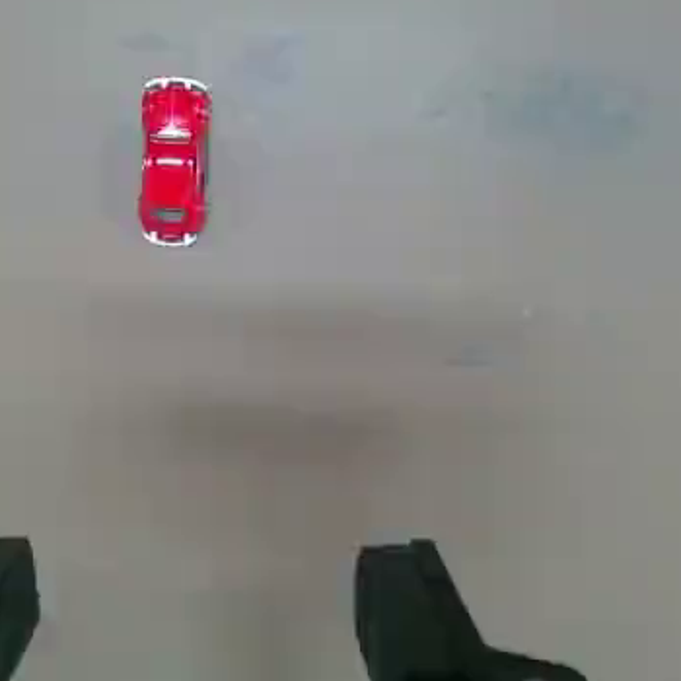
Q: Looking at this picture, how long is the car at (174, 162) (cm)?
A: 11.6 cm
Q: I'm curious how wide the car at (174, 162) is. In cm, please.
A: 4.4 cm
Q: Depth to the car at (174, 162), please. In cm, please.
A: 51.0 cm
